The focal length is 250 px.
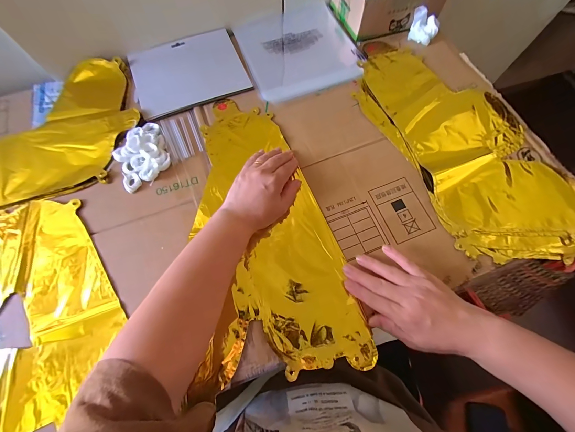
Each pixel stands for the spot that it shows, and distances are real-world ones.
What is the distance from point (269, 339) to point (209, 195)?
0.220 metres

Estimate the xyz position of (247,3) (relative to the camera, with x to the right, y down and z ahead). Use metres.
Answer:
(-0.100, -0.523, 0.621)

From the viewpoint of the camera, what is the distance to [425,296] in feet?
0.958

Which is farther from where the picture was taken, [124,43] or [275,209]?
[124,43]

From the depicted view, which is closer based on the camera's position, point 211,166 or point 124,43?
point 211,166

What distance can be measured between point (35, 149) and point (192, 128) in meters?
0.254

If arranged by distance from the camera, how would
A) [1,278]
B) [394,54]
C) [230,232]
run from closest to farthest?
[230,232] < [1,278] < [394,54]

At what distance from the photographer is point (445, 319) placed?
0.279 meters

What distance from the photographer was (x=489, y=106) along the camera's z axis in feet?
1.460

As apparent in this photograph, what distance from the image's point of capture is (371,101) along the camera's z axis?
1.462 ft

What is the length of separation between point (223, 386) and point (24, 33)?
0.622 m

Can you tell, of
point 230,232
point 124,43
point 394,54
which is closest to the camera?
point 230,232

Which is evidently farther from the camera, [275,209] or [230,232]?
[275,209]

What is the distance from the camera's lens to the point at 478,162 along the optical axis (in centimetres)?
40.0

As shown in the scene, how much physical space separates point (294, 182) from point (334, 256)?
0.408 feet

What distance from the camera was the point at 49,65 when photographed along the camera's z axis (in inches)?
17.89

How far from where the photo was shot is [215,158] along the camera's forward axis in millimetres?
406

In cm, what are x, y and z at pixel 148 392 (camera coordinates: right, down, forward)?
(-10.3, 13.1, 18.7)

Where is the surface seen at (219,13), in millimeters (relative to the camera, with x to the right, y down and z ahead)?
(-168, -500, 625)

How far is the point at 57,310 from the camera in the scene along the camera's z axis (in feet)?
1.070

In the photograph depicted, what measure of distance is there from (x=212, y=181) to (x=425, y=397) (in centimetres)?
75.0

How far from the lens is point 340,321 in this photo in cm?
32.4

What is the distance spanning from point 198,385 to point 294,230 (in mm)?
227
